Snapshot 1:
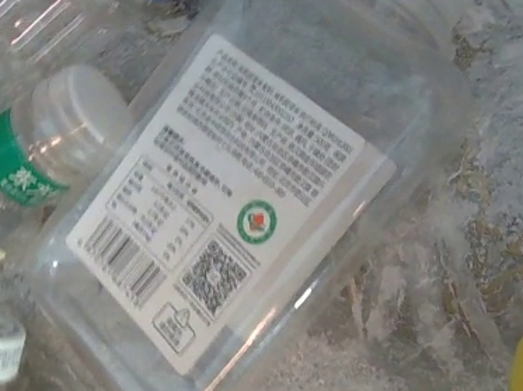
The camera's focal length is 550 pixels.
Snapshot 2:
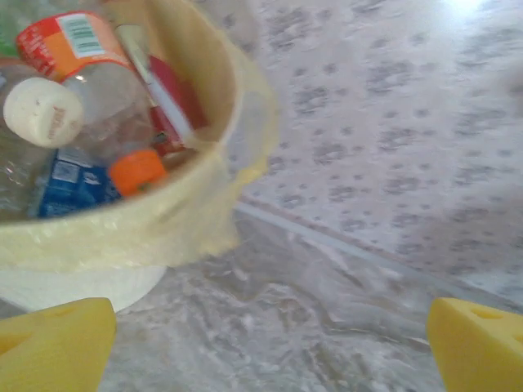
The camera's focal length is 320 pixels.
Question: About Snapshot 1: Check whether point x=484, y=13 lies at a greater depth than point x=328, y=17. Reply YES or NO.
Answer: YES

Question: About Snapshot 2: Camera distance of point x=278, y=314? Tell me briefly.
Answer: Point x=278, y=314 sits about 46.8 centimeters away.

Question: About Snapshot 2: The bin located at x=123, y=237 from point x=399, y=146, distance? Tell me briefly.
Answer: Straight line: 34.5 centimeters.

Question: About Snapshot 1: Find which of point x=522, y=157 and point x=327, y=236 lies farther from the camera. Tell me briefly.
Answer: Point x=522, y=157 is deeper.

